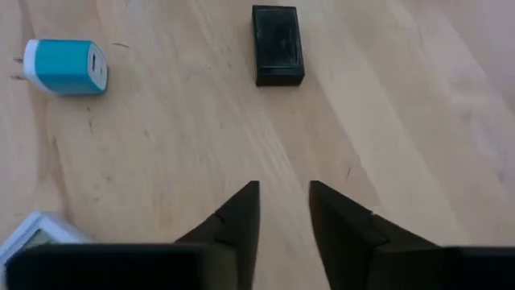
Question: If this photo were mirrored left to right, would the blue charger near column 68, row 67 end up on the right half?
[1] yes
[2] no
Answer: [1] yes

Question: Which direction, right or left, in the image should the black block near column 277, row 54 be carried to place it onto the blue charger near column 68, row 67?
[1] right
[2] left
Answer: [2] left

